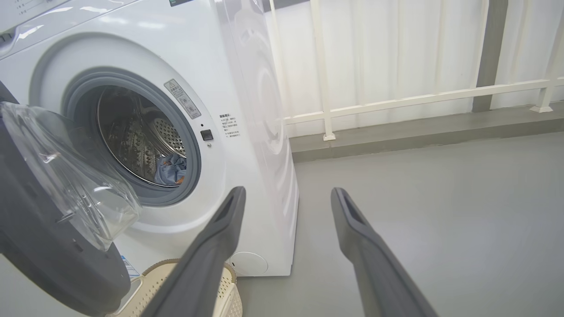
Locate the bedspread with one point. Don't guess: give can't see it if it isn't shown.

can't see it

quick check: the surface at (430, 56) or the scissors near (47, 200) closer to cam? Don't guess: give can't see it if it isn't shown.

can't see it

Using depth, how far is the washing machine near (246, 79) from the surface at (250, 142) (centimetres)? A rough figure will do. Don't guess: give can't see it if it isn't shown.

13

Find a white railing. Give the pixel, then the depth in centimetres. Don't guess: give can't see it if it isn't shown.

(396, 99), 112 cm

